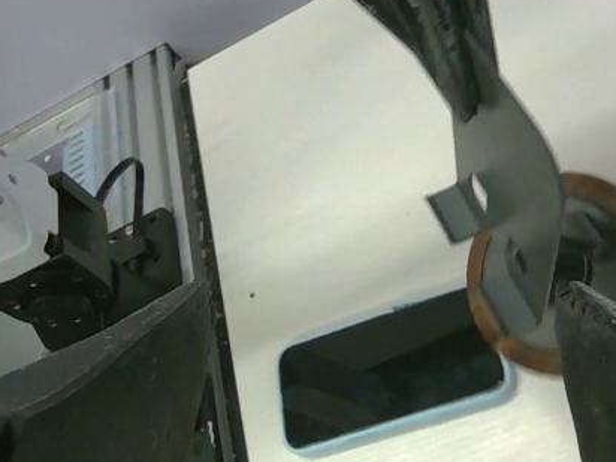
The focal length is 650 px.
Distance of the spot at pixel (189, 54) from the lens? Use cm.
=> It's roughly 70.6 cm from the lens.
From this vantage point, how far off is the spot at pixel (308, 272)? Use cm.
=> I'd say 47.5 cm.
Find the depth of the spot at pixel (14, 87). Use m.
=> Close to 0.703 m.
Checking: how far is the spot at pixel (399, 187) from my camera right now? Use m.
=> Roughly 0.470 m.
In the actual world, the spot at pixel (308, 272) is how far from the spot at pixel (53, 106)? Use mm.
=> Just about 405 mm.
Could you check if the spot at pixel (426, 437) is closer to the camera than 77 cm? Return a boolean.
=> true
